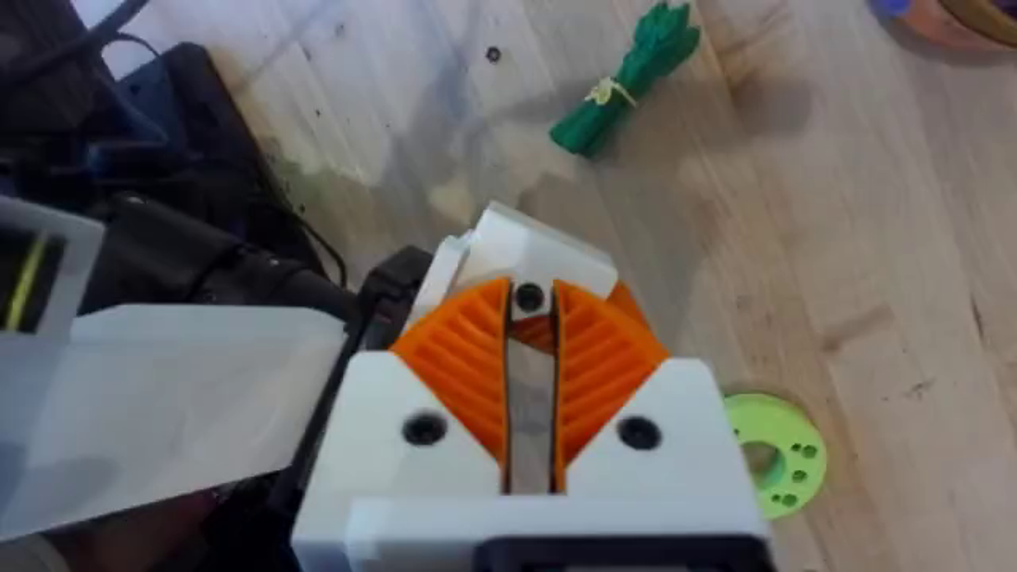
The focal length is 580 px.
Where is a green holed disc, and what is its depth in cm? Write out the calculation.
Position in the image: (771, 423)
Edge pixels: (763, 394), (802, 504)
Apparent size = √((802 − 763)² + (504 − 394)²) = 117 px
Physical size ≈ 7.9 cm
Depth = focal length × physical size / apparent size = 580 × 7.9 / 117 = 39.2 cm
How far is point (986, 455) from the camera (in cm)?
37.5
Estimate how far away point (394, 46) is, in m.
0.364
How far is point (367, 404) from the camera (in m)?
0.119
